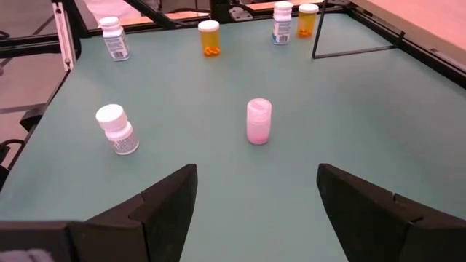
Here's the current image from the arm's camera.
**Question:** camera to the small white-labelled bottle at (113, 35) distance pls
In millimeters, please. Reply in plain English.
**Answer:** From the lens, the small white-labelled bottle at (113, 35) is about 495 millimeters away.

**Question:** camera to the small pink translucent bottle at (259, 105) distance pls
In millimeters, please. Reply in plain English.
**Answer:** From the lens, the small pink translucent bottle at (259, 105) is about 306 millimeters away.

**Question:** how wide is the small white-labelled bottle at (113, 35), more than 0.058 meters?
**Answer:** No

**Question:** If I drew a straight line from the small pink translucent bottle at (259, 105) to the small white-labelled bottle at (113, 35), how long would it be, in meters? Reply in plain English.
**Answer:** From the small pink translucent bottle at (259, 105) to the small white-labelled bottle at (113, 35) it is 0.384 meters.

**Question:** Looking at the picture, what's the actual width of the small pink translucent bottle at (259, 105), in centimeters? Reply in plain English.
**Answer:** A gripper closing on the small pink translucent bottle at (259, 105) needs an opening of about 3.1 centimeters.

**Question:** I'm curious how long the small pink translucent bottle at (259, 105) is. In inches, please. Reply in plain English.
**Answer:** Taking its longest dimension, the small pink translucent bottle at (259, 105) measures about 2.6 inches.

